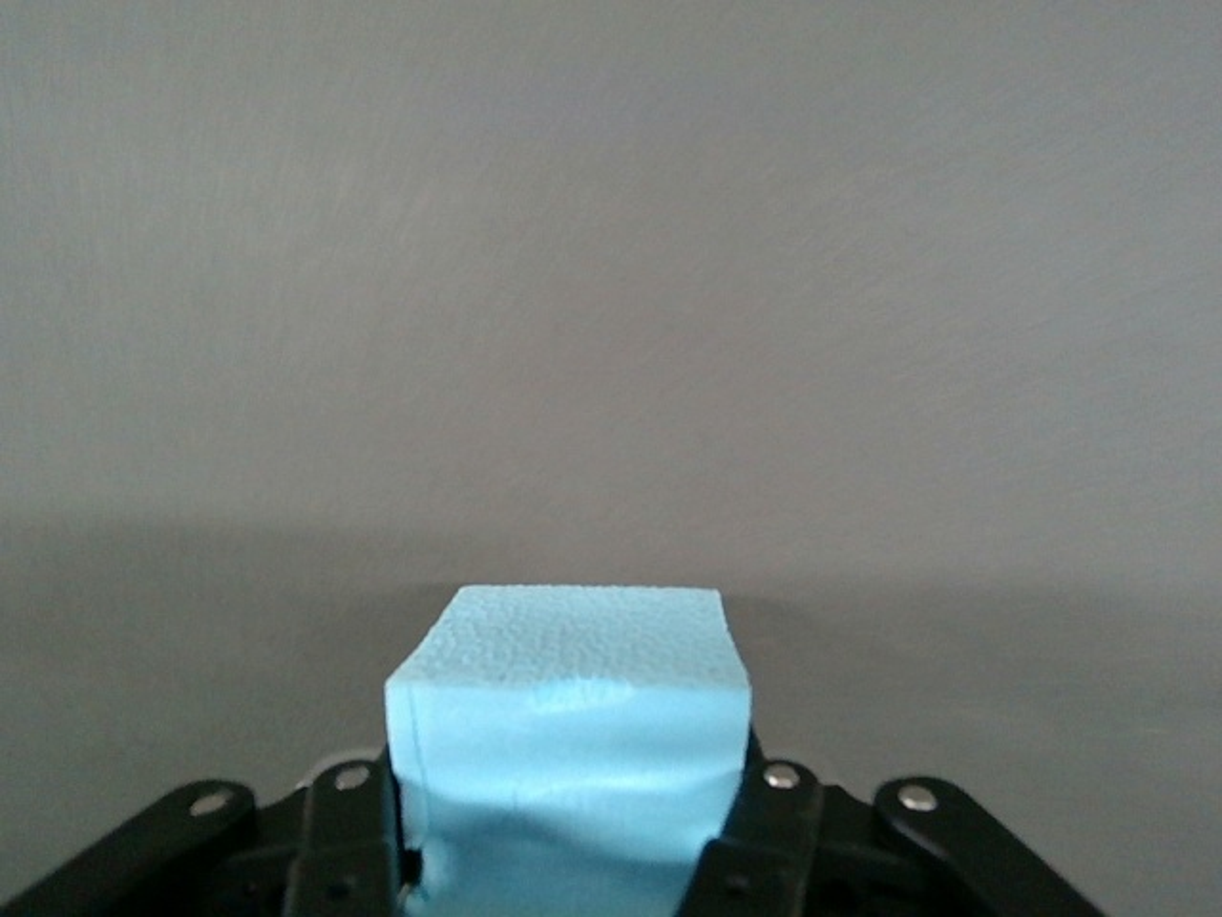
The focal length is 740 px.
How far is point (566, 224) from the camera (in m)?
0.185
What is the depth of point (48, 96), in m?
0.181
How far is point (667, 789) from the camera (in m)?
0.117
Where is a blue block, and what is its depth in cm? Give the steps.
Pixel: (569, 721)
Edges: (392, 751), (743, 751)
Span in the image = 743 - 392 = 351 px
Actual span ~ 5.6 cm
Distance = focal length * actual span / span in the image = 740 * 5.6 / 351 = 11.8 cm
